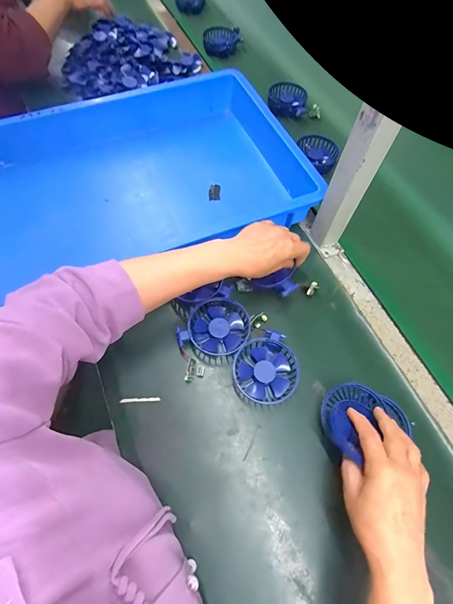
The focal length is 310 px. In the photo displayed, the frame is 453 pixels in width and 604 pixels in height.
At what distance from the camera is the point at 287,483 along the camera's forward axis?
39.8 cm

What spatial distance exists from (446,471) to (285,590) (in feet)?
0.789

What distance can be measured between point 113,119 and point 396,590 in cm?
78.2

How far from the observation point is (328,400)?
413 mm

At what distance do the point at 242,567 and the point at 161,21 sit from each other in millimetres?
1128

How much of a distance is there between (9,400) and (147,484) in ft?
0.673

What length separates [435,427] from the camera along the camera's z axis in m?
0.411

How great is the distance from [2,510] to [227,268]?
31.5cm

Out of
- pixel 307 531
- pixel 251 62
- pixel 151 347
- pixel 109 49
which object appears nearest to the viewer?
pixel 307 531

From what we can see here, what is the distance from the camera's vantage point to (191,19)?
2.870 ft

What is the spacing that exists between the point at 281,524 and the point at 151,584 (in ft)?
0.664

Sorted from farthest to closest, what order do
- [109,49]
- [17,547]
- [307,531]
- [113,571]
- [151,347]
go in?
[109,49] → [151,347] → [307,531] → [113,571] → [17,547]

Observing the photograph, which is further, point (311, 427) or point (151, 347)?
point (151, 347)

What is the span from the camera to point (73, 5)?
0.702 metres

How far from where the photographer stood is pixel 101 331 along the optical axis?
345mm

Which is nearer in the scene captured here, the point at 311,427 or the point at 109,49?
the point at 311,427

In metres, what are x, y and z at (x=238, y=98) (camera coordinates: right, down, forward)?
(0.024, -0.416, 0.644)

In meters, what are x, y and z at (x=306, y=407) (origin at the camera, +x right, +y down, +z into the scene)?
(0.110, 0.146, 0.433)

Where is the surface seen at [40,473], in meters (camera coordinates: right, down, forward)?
(-0.126, 0.116, 0.213)

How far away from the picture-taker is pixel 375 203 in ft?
2.030

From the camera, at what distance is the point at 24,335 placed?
25.0 cm

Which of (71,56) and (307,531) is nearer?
(307,531)

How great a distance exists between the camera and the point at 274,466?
40.5 centimetres
